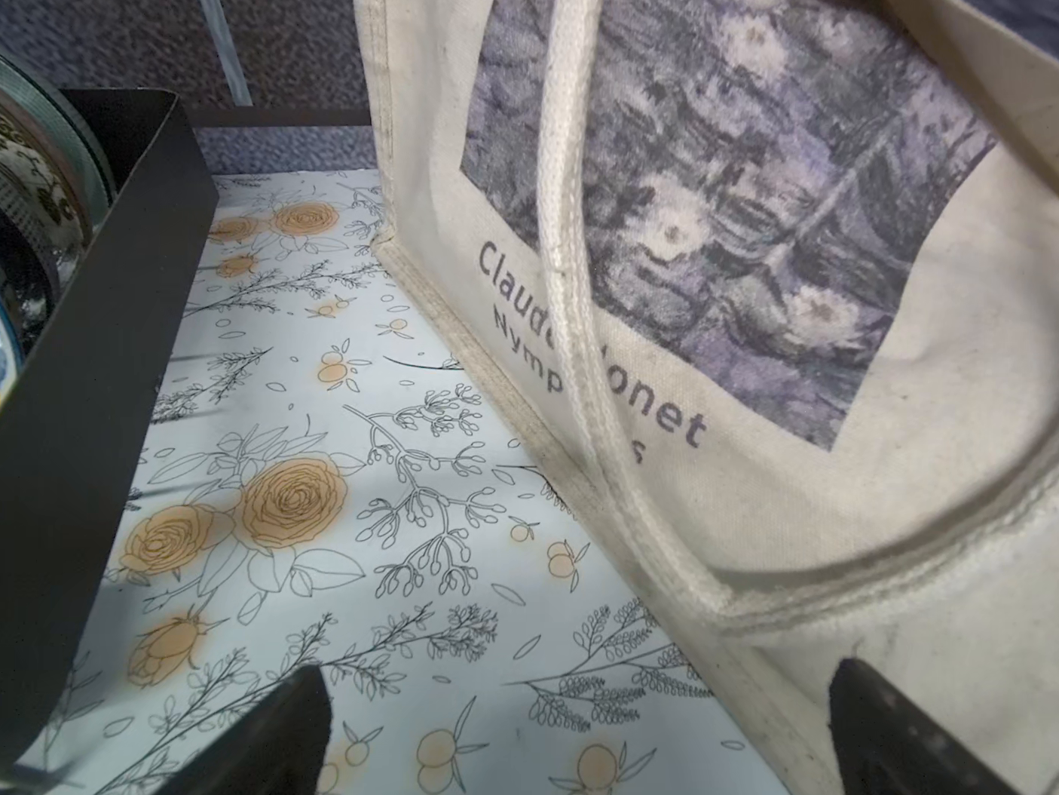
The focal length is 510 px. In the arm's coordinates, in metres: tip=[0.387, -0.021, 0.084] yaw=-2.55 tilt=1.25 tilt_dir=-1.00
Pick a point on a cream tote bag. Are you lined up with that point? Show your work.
Cream tote bag: pixel (863, 495)
Where the gripper would land if it went straight down: (561, 780)
Offset right in the image ~ 0.076 m
Offset up in the image ~ 0.047 m
Image right, in the arm's axes = (cos(yaw), sin(yaw)) = (cos(-2.55), sin(-2.55)) = (-0.830, -0.558)
Image up, in the arm's axes = (-sin(yaw), cos(yaw)) = (0.558, -0.830)
Move = offset right * image right + offset up * image up = 0.076 * (-0.830, -0.558) + 0.047 * (0.558, -0.830) = (-0.037, -0.081) m
Goal = tip + move = (0.387, -0.021) + (-0.037, -0.081) = (0.350, -0.102) m
Length of the move = sqrt((-0.037)**2 + (-0.081)**2) = 0.089 m
Lined up (within 0.02 m)? 0.089 >= 0.02, so no
